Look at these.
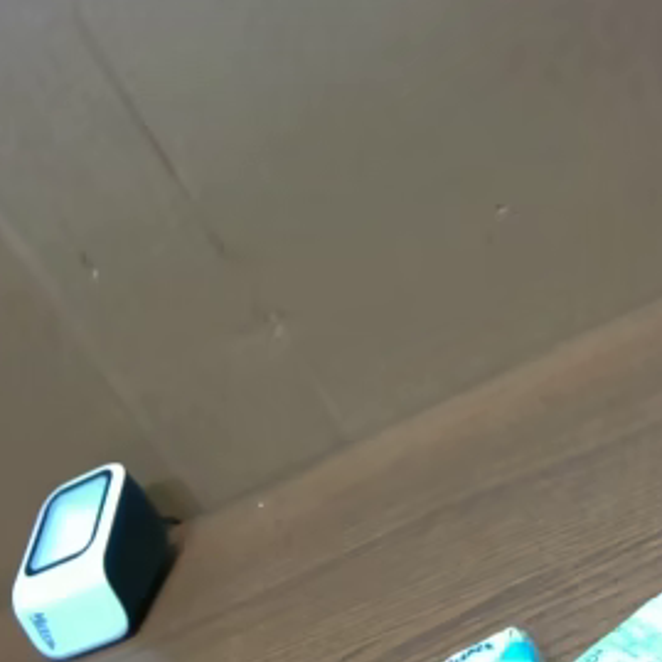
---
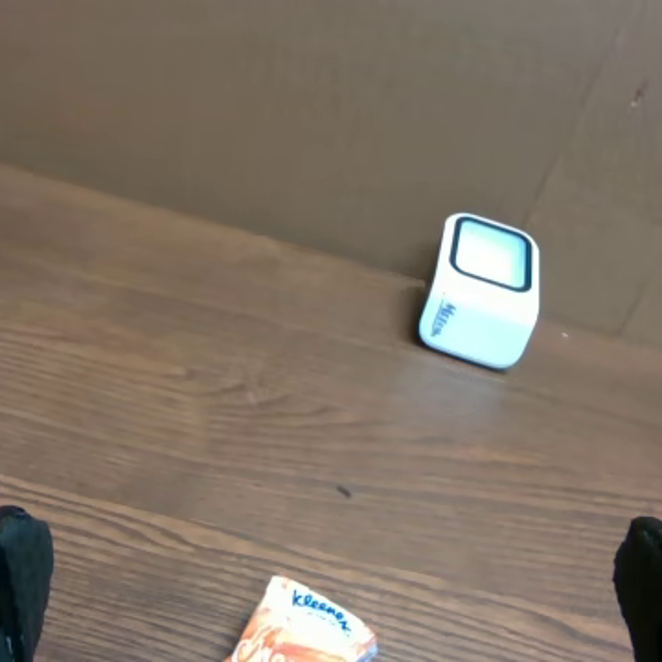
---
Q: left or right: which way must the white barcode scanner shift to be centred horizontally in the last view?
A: left
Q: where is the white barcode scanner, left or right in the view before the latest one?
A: left
